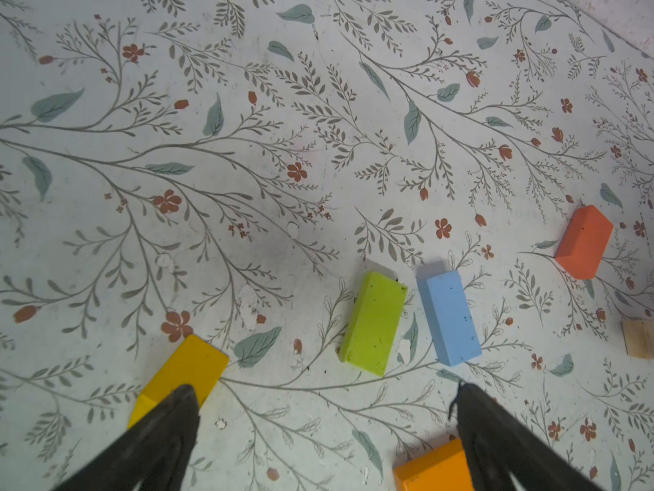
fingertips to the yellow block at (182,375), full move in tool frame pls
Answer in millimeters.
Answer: Move 81 millimeters to the left, 43 millimeters down and 47 millimeters forward.
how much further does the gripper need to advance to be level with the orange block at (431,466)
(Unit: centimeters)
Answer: About 3.9 centimeters.
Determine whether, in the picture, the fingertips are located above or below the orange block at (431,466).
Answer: In the picture, the fingertips are above the orange block at (431,466).
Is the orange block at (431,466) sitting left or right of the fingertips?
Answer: Should be right.
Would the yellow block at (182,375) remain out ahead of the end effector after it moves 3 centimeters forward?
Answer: yes
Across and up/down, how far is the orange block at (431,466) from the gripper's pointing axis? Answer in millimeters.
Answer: The sideways and vertical offset from the gripper's axis to the orange block at (431,466) is 69 millimeters to the right and 118 millimeters down.
